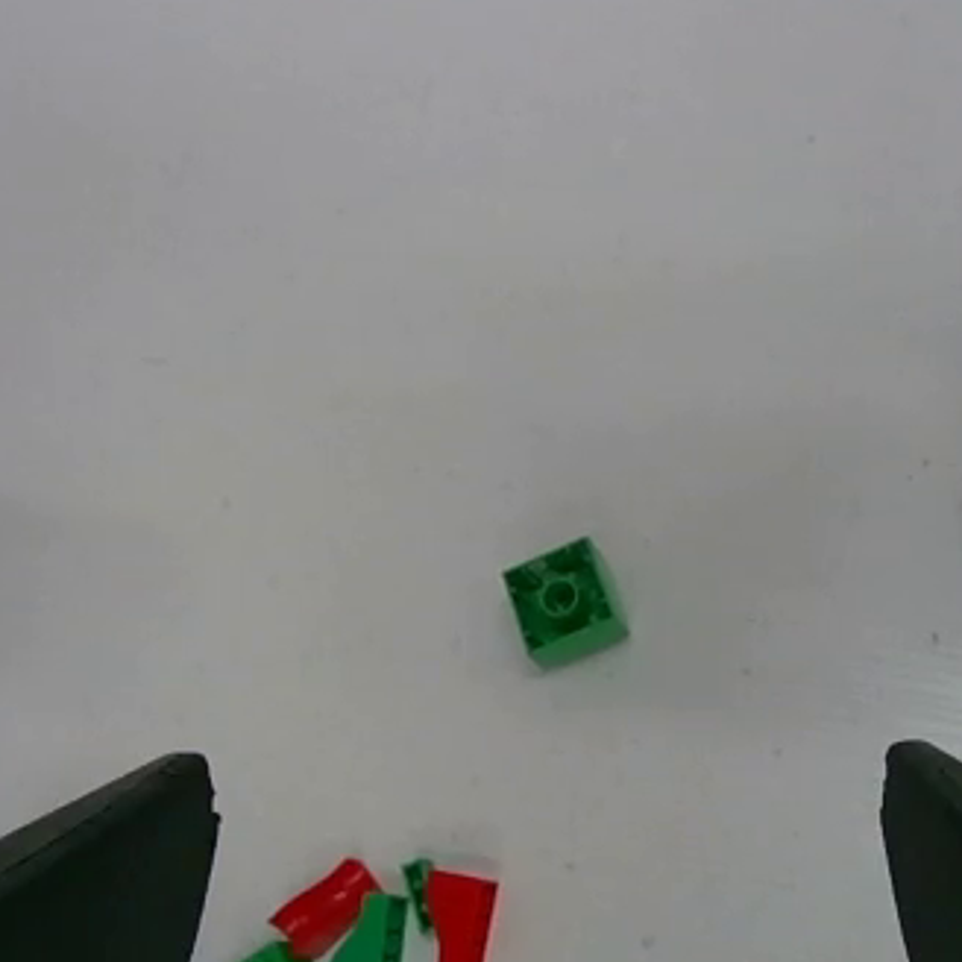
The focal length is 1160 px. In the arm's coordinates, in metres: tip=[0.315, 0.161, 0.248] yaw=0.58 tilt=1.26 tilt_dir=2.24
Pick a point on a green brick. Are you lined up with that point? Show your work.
Green brick: pixel (564, 596)
Spot straight below the gripper: (788, 939)
Error right in the image ≈ -0.064 m
Error up in the image ≈ 0.112 m
Image right, in the arm's axes = (cos(yaw), sin(yaw)) = (cos(0.58), sin(0.58)) = (0.836, 0.548)
Image up, in the arm's axes = (-sin(yaw), cos(yaw)) = (-0.548, 0.836)
Move = error right * image right + error up * image up = -0.064 * (0.836, 0.548) + 0.112 * (-0.548, 0.836) = (-0.115, 0.059) m
New position = tip + move = (0.315, 0.161) + (-0.115, 0.059) = (0.200, 0.220) m
Length of the move = sqrt((-0.115)^2 + 0.059^2) = 0.129 m
Lined up (within 0.02 m)? 0.129 >= 0.02, so no
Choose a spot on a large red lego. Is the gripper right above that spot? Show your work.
Large red lego: pixel (324, 913)
Spot straight below the gripper: (788, 939)
Error right in the image ≈ -0.149 m
Error up in the image ≈ 0.013 m
Image right, in the arm's axes = (cos(yaw), sin(yaw)) = (cos(0.58), sin(0.58)) = (0.836, 0.548)
Image up, in the arm's axes = (-sin(yaw), cos(yaw)) = (-0.548, 0.836)
Move = error right * image right + error up * image up = -0.149 * (0.836, 0.548) + 0.013 * (-0.548, 0.836) = (-0.132, -0.071) m
New position = tip + move = (0.315, 0.161) + (-0.132, -0.071) = (0.183, 0.090) m
Length of the move = sqrt((-0.132)^2 + (-0.071)^2) = 0.150 m
Lined up (within 0.02 m)? 0.150 >= 0.02, so no
